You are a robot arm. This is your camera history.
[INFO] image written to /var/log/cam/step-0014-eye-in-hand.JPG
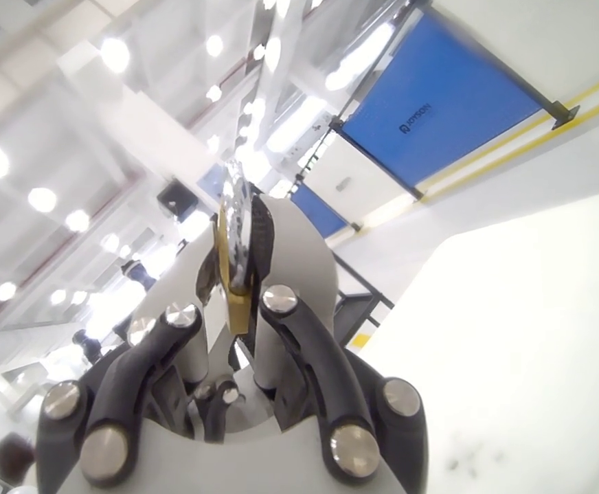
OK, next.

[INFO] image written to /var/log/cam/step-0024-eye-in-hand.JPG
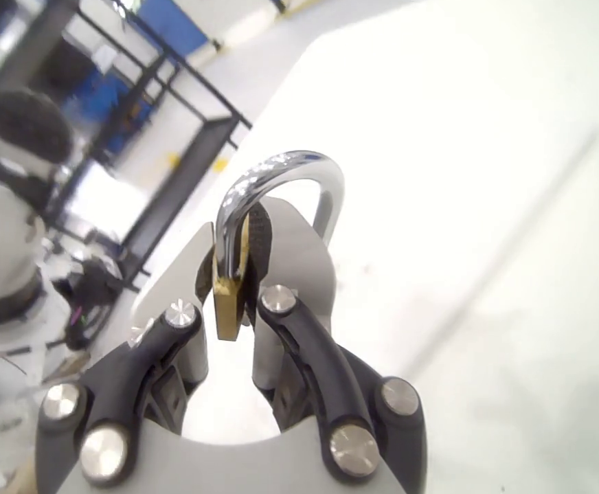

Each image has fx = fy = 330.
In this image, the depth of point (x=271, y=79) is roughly 2.26 m.
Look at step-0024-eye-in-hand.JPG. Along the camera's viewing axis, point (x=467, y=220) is 0.25 m out.
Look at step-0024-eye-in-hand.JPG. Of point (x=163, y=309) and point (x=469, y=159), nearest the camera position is point (x=163, y=309).
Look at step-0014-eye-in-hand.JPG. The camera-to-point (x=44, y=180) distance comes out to 3.13 m.
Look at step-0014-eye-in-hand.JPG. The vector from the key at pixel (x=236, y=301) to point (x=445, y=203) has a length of 2.90 m.
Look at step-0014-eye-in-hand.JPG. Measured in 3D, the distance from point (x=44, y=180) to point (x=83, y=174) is 0.51 m.
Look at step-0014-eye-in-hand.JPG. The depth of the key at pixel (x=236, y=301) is 0.13 m.
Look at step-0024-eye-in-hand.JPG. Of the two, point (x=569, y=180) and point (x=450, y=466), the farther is point (x=569, y=180).
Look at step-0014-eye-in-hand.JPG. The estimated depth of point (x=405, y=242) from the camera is 2.87 m.
